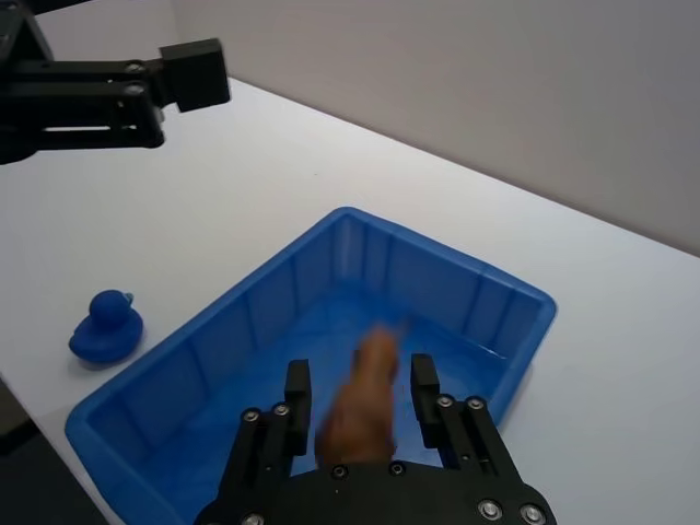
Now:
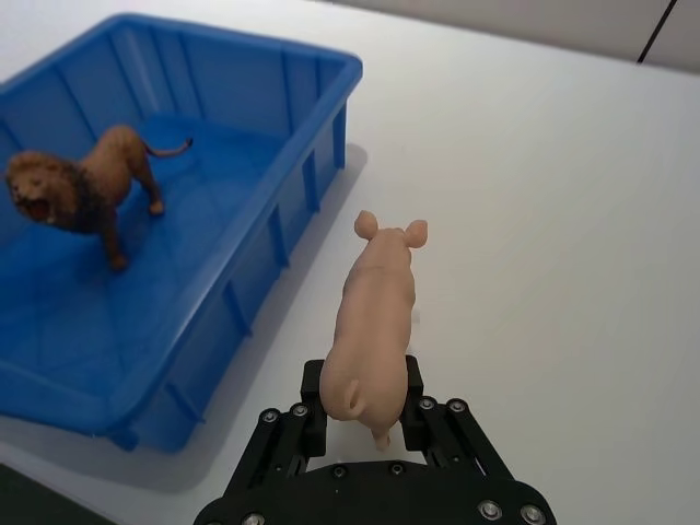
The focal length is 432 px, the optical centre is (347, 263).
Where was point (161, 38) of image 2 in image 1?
[372, 233]
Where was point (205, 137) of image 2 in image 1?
[383, 313]
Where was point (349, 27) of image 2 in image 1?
[519, 212]
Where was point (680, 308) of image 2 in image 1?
out of view
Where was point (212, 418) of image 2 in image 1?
out of view
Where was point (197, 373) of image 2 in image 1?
out of view
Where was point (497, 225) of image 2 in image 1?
[670, 496]
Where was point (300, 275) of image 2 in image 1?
hidden
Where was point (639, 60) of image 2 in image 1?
out of view
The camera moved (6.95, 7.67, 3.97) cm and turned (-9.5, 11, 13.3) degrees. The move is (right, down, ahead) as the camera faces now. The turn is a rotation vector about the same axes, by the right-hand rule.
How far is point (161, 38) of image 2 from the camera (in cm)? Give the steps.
Match in image 1: (372, 233)
Lens distortion: small
Corrected for the turn = (372, 233) rotated by (9.5, -11, -13.3) degrees = (272, 164)
Disparity in y = 164 - 38 = 126 px
Pixels from centre = 164 - 263 = -99 px
Depth = (focal length × move down - pixels from centre × move ahead) / disparity = (432 × 7.67 - (-99) × 3.97) / 126 = (3313.44 - (-393.03)) / 126 = 3706.47 / 126 = 29.4 cm
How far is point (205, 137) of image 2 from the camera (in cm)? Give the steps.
Match in image 1: (383, 313)
Lens distortion: small
Corrected for the turn = (383, 313) rotated by (9.5, -11, -13.3) degrees = (303, 242)
Disparity in y = 242 - 137 = 105 px
Pixels from centre = 242 - 263 = -21 px
Depth = (focal length × move down - pixels from centre × move ahead) / disparity = (432 × 7.67 - (-21) × 3.97) / 105 = (3313.44 - (-83.37)) / 105 = 3396.81 / 105 = 32.4 cm
